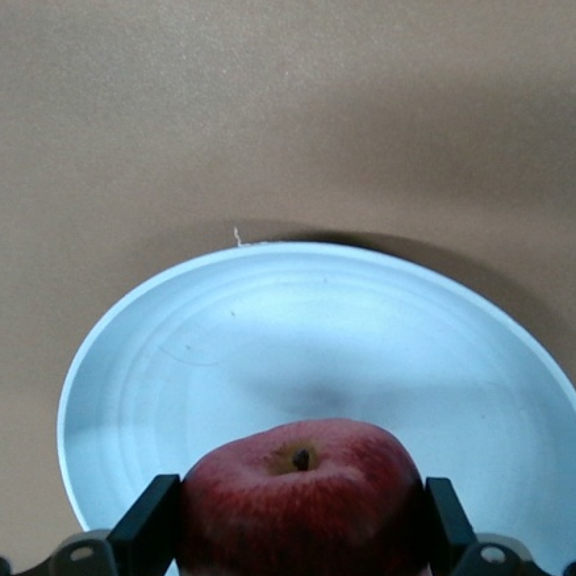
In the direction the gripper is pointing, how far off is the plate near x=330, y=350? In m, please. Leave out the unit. 0.022
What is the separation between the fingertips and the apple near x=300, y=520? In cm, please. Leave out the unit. 4.1
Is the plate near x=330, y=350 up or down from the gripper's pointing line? up
